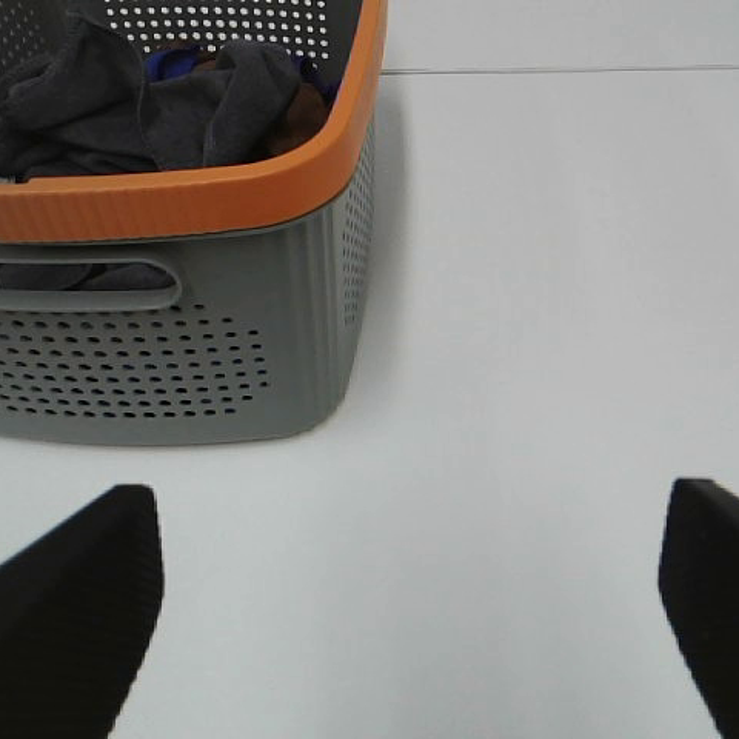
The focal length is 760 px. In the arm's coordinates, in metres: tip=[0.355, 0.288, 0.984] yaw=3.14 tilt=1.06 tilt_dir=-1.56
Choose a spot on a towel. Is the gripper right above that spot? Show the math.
Towel: at (91, 100)
Spot straight below the gripper: below the image
Offset right in the image: about -0.189 m
Offset up in the image: about 0.350 m
Image right, in the arm's axes = (cos(yaw), sin(yaw)) = (cos(3.14), sin(3.14)) = (-1.000, 0.002)
Image up, in the arm's axes = (-sin(yaw), cos(yaw)) = (-0.002, -1.000)
Move = offset right * image right + offset up * image up = -0.189 * (-1.000, 0.002) + 0.350 * (-0.002, -1.000) = (0.188, -0.350) m
Target = tip + move = (0.355, 0.288) + (0.188, -0.350) = (0.543, -0.062) m
Length of the move = sqrt(0.188^2 + (-0.350)^2) = 0.397 m
Lined up (within 0.02 m)? 0.397 >= 0.02, so no
